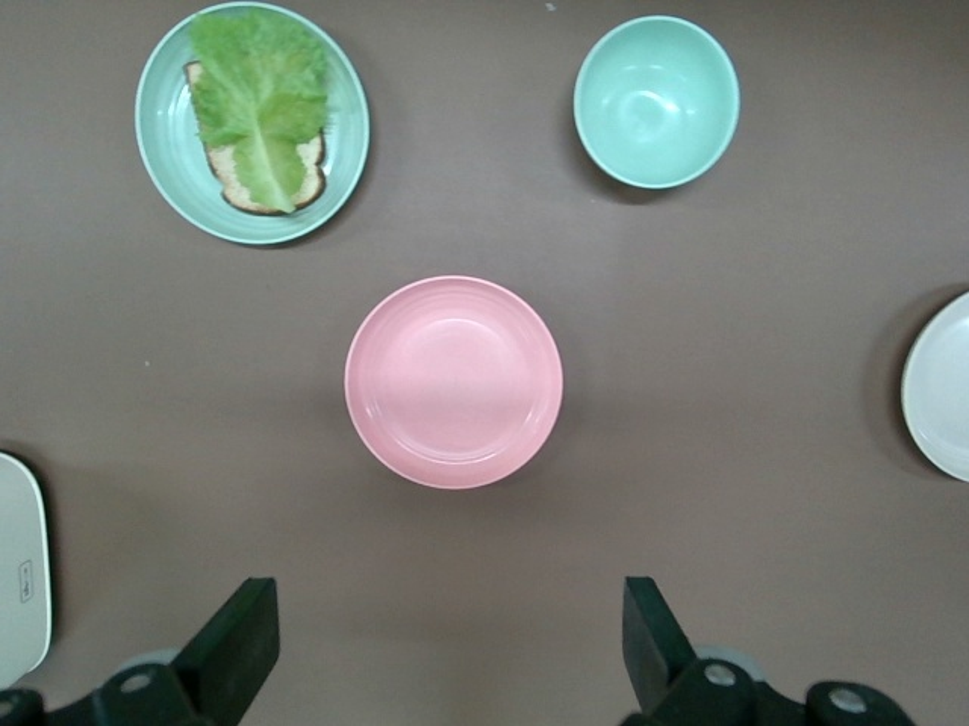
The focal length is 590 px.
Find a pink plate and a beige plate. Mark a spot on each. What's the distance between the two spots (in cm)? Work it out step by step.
Pink plate: pixel (456, 381), depth: about 56.2 cm
Beige plate: pixel (942, 387), depth: about 55.2 cm
Difference in the image plane: about 46.2 cm
Depth difference = 56.2 - 55.2 = 1.0 cm
Straight-line distance = sqrt(difference in the image plane^2 + depth difference^2) = sqrt(46.2^2 + 1.0^2) = 46.2 cm
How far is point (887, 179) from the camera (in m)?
0.54
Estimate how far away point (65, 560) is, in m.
0.59
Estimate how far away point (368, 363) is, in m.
0.55
